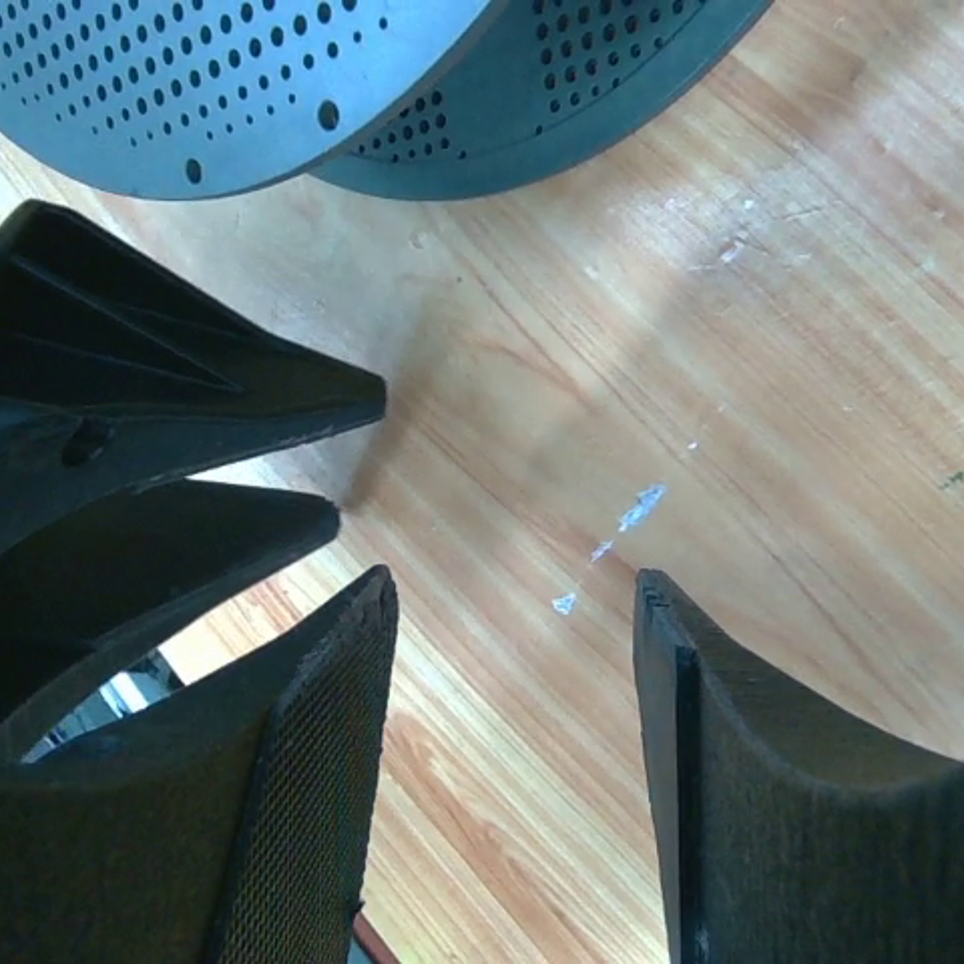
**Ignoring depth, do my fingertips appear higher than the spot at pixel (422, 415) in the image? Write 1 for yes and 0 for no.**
0

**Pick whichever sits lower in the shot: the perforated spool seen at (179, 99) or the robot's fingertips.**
the robot's fingertips

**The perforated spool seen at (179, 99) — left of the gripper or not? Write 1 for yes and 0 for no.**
1

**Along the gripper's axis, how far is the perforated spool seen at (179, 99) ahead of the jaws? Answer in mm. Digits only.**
45

